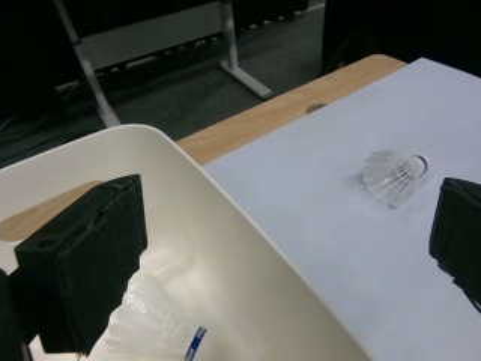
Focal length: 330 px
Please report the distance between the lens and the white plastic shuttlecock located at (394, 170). 378 mm
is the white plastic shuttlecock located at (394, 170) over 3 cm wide yes
